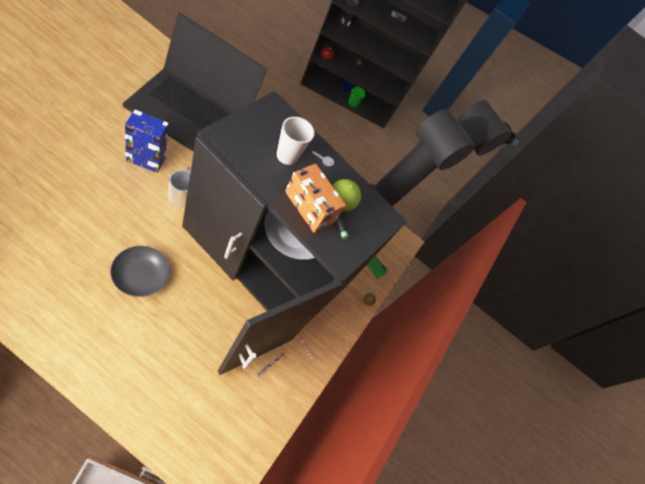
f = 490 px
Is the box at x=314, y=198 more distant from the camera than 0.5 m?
yes
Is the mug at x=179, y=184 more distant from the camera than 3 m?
no
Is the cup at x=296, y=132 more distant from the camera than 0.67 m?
yes
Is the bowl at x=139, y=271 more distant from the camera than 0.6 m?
yes
